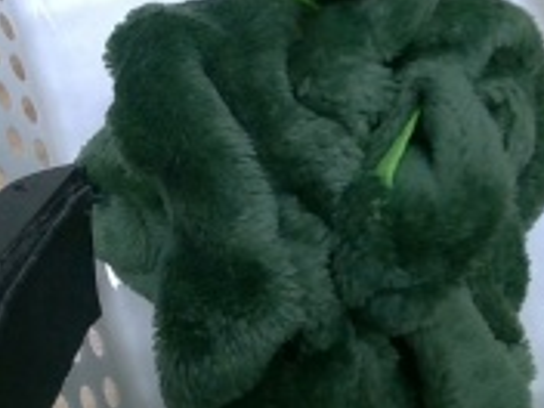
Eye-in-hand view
Pixel x=468, y=109 or pixel x=94, y=85, farther from camera? Answer: Between pixel x=468, y=109 and pixel x=94, y=85, the more distant from the lens is pixel x=94, y=85.
How far back from the lens is pixel x=146, y=289? Answer: Pixel x=146, y=289 sits 175mm from the camera.
Between pixel x=94, y=360 and pixel x=146, y=289, what's the distance? Answer: The straight-line distance between pixel x=94, y=360 and pixel x=146, y=289 is 25mm.
Depth-wise, how much farther is pixel x=78, y=369 than pixel x=403, y=81? Answer: Relative to pixel x=403, y=81, pixel x=78, y=369 is further back by 43mm.
If you stretched a string from pixel x=78, y=369 straight to pixel x=403, y=81, how long would it be? Answer: In the real scene, pixel x=78, y=369 and pixel x=403, y=81 are separated by 106mm, point to point.
Could you tell me how far apart pixel x=112, y=363 and pixel x=468, y=109 really are? Answer: As the crow flies, pixel x=112, y=363 to pixel x=468, y=109 is 124mm.
If I'm looking through this camera, how far away is pixel x=94, y=360? Answer: Measured from the camera, pixel x=94, y=360 is 179mm away.
